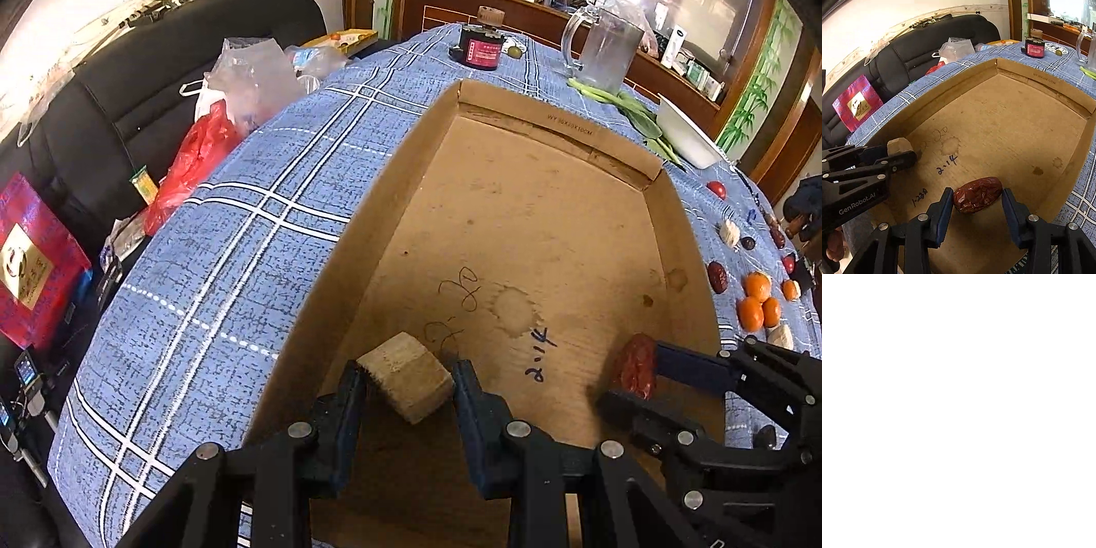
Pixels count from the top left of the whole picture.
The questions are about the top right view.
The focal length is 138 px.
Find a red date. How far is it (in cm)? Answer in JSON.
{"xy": [977, 197], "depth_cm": 10.7}
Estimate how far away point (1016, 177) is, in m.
0.136
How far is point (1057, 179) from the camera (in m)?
0.129
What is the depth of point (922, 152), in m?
0.165
